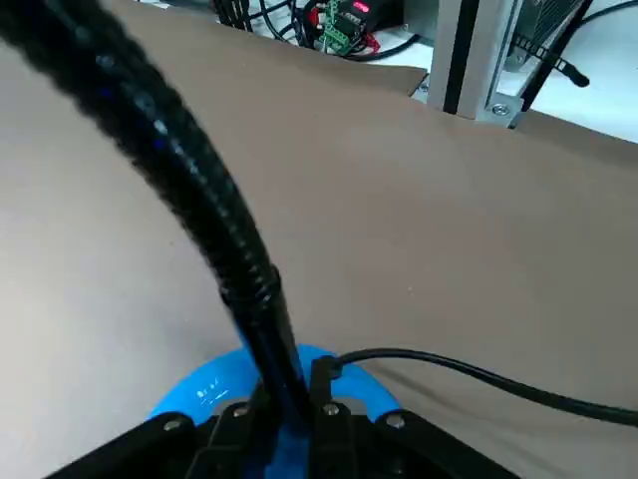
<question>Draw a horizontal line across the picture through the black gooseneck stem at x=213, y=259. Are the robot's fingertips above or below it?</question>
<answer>below</answer>
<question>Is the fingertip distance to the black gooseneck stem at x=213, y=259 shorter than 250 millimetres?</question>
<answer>yes</answer>
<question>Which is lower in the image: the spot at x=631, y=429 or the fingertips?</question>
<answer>the spot at x=631, y=429</answer>
